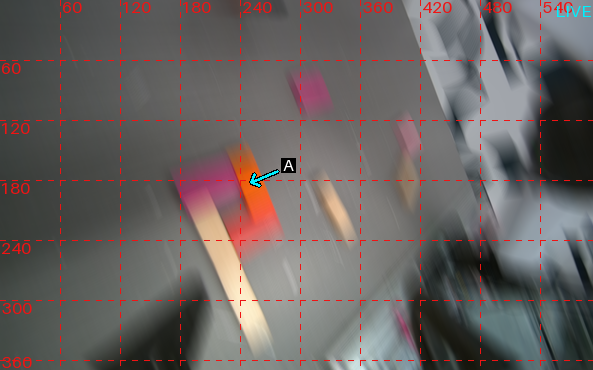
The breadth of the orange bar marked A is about 2.8 cm.
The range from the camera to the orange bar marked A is 25.1 cm.
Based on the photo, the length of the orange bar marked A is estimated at 6.1 cm.
